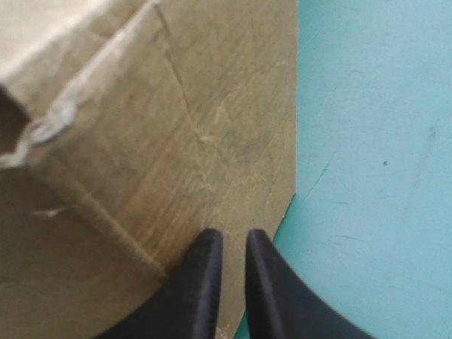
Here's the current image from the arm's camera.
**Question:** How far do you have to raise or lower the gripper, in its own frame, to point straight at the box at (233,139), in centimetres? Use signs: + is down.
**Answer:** -3.7

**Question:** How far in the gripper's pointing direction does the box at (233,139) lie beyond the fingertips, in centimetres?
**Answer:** 1.2

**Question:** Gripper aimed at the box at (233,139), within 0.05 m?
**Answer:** yes

